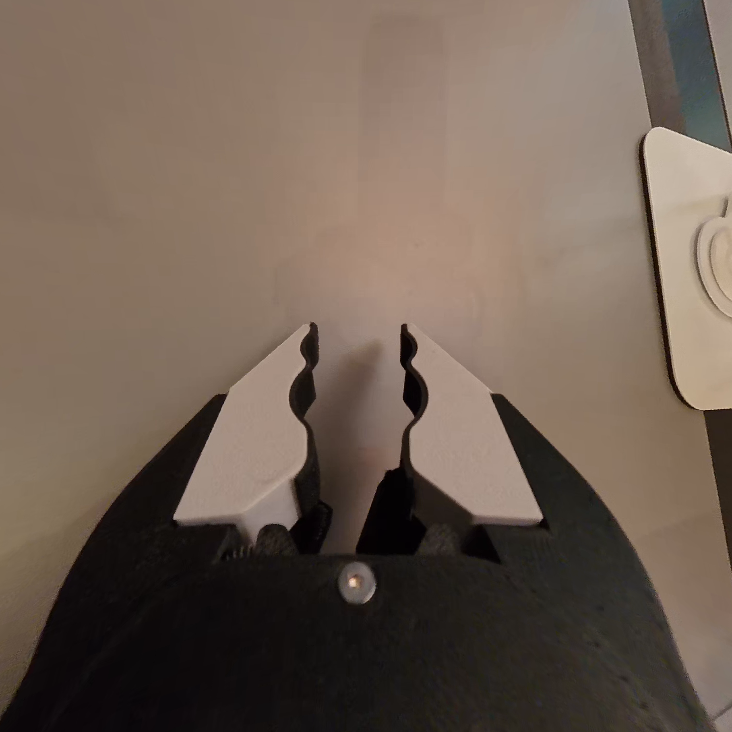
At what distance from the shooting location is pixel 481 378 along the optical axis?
186 mm

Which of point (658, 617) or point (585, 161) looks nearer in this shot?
point (658, 617)

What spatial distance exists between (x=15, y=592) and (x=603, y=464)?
290 millimetres

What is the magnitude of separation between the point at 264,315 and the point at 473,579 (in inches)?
5.07

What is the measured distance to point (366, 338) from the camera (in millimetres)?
164

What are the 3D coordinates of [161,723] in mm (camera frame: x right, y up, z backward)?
(-24, -41, -38)

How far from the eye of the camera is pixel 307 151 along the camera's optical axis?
6.38 inches

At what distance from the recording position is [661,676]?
0.150ft

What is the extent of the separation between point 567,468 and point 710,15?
53.2 cm

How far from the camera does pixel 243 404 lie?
0.290 ft

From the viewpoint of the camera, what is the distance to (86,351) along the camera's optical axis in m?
0.124

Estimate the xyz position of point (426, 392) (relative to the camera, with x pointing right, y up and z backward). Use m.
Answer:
(0.017, -0.007, -0.095)

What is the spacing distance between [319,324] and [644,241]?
26.2cm

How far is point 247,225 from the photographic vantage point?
149 mm

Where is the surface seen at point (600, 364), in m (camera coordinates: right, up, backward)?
(0.156, 0.002, -0.219)

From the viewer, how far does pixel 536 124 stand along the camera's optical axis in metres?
0.220

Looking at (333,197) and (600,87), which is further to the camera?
(600,87)

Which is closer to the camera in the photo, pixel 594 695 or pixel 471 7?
pixel 594 695

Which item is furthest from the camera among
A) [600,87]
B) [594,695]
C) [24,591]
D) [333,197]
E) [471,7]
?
[600,87]

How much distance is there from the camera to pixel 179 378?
0.440 feet

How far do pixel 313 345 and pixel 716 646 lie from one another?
1.128 ft

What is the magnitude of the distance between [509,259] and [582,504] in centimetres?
17.0

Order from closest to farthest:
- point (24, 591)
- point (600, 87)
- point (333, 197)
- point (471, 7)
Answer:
1. point (24, 591)
2. point (333, 197)
3. point (471, 7)
4. point (600, 87)
